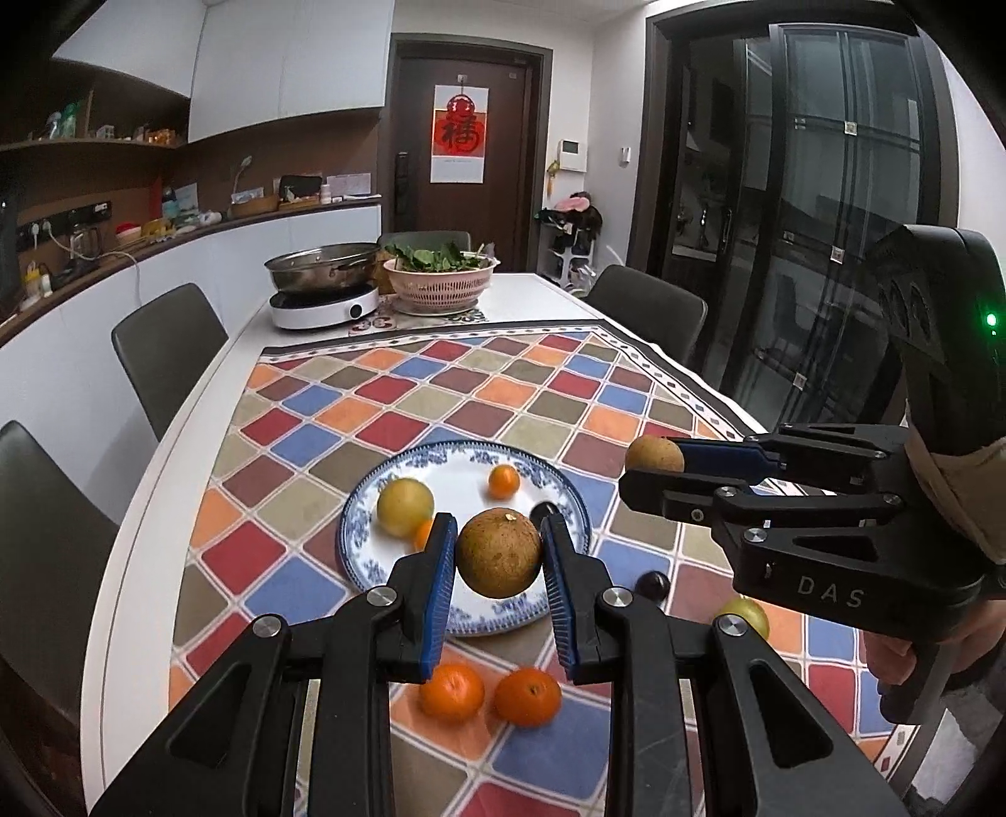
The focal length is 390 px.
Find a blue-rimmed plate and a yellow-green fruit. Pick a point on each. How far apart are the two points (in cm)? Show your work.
Blue-rimmed plate: pixel (456, 469), depth ≈ 39.1 cm
Yellow-green fruit: pixel (407, 500), depth ≈ 30.0 cm
Offset across the image ≈ 3.4 cm
Depth offset = 39.1 - 30.0 = 9.1 cm
Straight-line distance = sqrt(offset across the image^2 + depth offset^2) = sqrt(3.4^2 + 9.1^2) = 9.7 cm
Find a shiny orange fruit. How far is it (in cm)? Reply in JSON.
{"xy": [452, 696], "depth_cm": 18.4}
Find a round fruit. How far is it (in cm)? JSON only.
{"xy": [529, 696], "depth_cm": 18.6}
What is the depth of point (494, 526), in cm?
10.7
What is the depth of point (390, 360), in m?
0.611
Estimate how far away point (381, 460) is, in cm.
40.5
